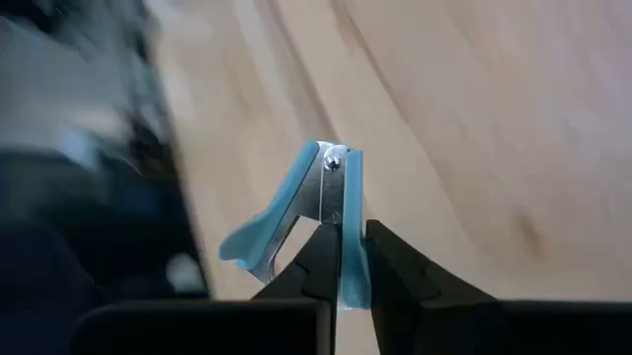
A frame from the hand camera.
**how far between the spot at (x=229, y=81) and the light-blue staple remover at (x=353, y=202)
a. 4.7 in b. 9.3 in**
b. 9.3 in

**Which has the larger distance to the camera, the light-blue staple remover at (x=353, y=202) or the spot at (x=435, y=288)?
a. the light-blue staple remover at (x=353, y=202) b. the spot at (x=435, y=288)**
a. the light-blue staple remover at (x=353, y=202)

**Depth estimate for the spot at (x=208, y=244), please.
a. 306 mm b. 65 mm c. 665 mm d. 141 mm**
a. 306 mm

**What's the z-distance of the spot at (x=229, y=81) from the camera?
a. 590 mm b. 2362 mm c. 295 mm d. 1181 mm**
c. 295 mm

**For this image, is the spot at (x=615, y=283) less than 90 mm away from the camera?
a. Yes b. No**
b. No

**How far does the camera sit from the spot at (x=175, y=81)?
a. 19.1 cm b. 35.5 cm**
b. 35.5 cm

